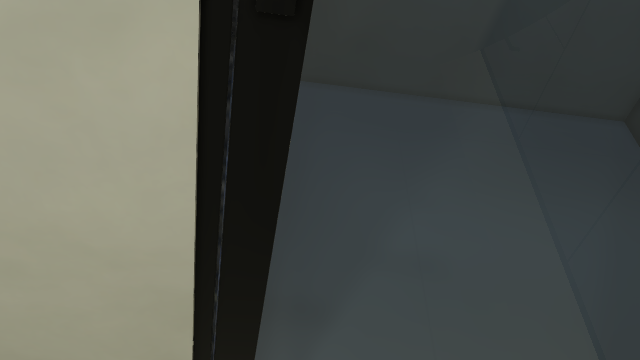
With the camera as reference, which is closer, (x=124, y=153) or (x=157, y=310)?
(x=124, y=153)

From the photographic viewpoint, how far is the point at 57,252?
67.8 cm

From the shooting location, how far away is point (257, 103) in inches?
21.51

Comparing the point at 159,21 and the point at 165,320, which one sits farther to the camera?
the point at 165,320

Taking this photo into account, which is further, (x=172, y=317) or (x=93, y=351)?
(x=93, y=351)

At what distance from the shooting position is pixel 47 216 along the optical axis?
2.085 ft

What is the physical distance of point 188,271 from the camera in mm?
706

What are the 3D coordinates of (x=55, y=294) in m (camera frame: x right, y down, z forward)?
(-0.330, 0.143, 0.735)

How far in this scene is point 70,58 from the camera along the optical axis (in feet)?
1.64

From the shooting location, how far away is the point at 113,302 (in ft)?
2.46

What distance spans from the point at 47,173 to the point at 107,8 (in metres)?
0.21

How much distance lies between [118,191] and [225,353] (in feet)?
1.16

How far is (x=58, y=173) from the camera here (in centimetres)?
59.1

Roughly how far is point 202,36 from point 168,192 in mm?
187

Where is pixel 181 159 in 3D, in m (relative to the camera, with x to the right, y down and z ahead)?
(-0.136, -0.020, 0.580)

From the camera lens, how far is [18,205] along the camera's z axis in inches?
24.52

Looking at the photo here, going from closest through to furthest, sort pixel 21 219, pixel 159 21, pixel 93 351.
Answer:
1. pixel 159 21
2. pixel 21 219
3. pixel 93 351

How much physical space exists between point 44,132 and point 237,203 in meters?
0.20

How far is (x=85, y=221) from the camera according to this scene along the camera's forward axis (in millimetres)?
642

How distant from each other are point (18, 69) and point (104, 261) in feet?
0.87

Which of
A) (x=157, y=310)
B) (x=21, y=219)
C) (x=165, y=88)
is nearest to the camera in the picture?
(x=165, y=88)

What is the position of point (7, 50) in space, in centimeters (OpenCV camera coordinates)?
(-26.1, -10.8, 49.3)

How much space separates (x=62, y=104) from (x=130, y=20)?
0.12 metres
